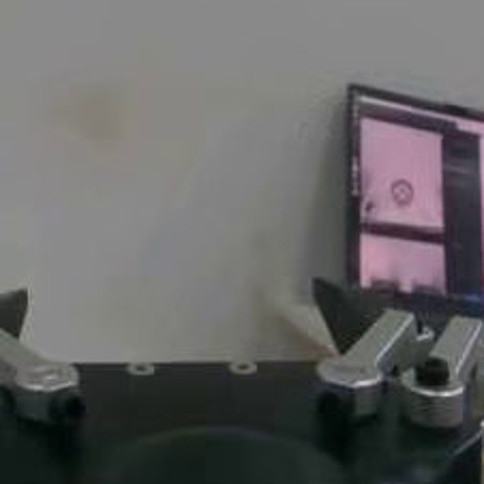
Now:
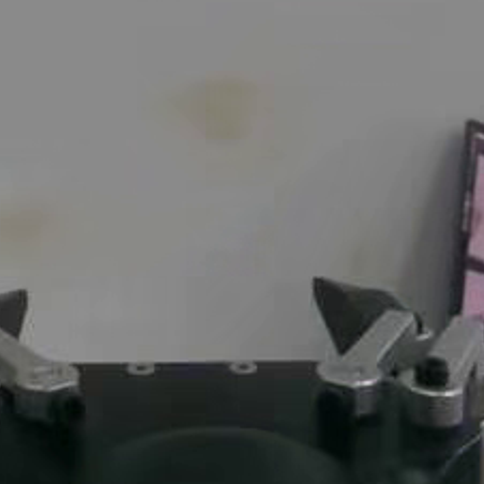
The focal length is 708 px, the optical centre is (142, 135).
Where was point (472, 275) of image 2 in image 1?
[367, 238]
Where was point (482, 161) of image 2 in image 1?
[367, 124]
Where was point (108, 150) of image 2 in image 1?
out of view
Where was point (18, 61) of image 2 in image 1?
out of view
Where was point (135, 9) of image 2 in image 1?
out of view
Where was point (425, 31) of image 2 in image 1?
[294, 3]
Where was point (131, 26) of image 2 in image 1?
out of view
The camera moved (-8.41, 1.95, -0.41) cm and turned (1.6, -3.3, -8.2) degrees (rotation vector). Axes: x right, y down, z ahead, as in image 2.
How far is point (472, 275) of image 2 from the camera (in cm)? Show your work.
In image 1: (367, 238)
Lens distortion: small
Without the rotation = (367, 238) rotated by (-1.6, 3.3, 8.2) degrees = (395, 295)
Shift in x = 395 - 472 = -77 px
Pixels from centre = 395 - 142 = 253 px
Depth = (focal length × move right - pixels from centre × move ahead) / shift = (708 × (-8.41) - 253 × (-0.41)) / (-77) = (-5954.28 - (-103.73)) / (-77) = -5850.55 / (-77) = 76.0 cm
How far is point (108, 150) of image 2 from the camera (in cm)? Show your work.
In image 1: out of view, so can't triangulate
Depth ≈ 73.2 cm
